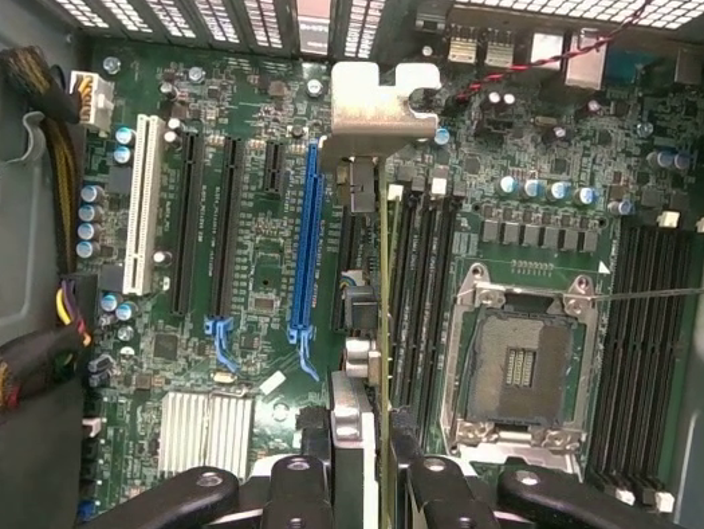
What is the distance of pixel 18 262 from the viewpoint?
0.223 m

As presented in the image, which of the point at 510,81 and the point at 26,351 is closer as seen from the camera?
the point at 26,351

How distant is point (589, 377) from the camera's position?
11.05 inches

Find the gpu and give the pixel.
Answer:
(382,282)

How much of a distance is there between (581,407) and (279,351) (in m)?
0.162

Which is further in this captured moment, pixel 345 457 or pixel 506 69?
pixel 506 69

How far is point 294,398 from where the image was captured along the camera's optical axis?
0.272 meters

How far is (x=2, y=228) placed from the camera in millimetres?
209

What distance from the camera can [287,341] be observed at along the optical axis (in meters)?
0.269

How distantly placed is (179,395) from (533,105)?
0.232 m

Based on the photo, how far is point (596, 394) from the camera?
28.2 cm

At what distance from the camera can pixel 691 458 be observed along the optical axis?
0.278m

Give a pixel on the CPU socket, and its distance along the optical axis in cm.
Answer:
(520, 363), 27.7 cm

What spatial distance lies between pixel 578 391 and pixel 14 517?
0.262 m

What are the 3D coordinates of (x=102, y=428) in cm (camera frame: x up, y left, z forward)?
(-8.4, 12.8, 26.6)

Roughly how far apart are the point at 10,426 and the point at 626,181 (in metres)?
0.299

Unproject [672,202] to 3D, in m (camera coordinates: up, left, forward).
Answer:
(0.032, -0.165, 0.274)

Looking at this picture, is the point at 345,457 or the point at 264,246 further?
the point at 264,246

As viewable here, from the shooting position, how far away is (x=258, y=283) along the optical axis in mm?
266
